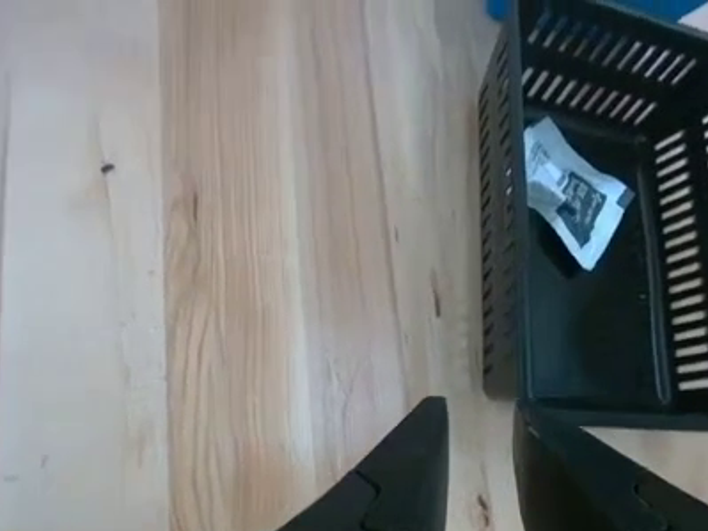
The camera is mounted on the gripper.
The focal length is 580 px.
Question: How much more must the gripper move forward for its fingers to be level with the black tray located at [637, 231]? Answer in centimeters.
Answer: 15.9

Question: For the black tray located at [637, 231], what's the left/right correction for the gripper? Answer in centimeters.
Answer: right by 8.3

